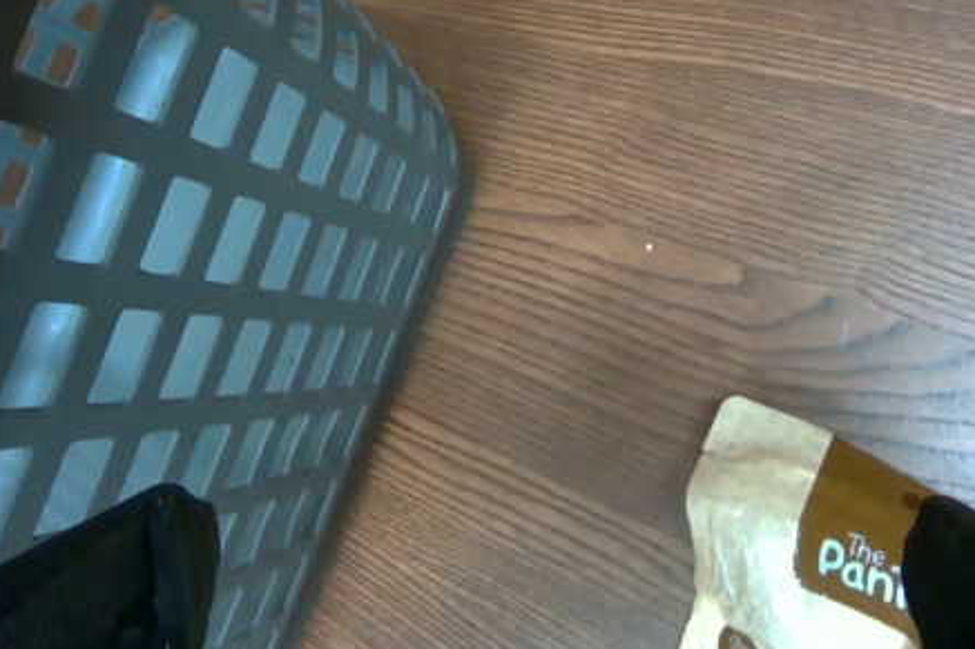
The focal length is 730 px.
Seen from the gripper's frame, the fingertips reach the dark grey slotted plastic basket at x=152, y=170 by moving 9.6 cm left, 1.8 cm up and 9.6 cm forward.
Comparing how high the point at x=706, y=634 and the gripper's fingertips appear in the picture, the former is lower.
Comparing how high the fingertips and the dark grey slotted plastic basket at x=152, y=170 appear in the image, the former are lower.
